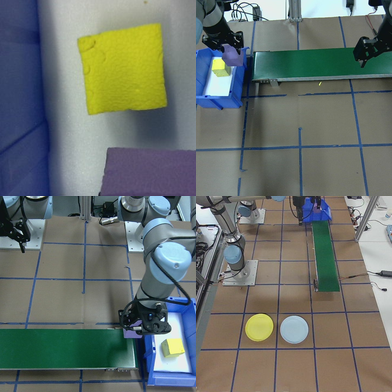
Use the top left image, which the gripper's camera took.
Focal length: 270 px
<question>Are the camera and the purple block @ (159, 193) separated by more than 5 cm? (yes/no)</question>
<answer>yes</answer>
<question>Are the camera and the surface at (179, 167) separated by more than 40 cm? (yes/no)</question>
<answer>no</answer>
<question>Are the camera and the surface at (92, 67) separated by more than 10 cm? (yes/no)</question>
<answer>yes</answer>
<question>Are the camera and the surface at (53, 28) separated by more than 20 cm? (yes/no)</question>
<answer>yes</answer>
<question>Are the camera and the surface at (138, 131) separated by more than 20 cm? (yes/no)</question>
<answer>yes</answer>
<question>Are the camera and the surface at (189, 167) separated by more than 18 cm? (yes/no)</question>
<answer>no</answer>
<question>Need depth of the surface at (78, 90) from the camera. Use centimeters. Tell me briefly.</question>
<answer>Approximately 23.5 cm.</answer>
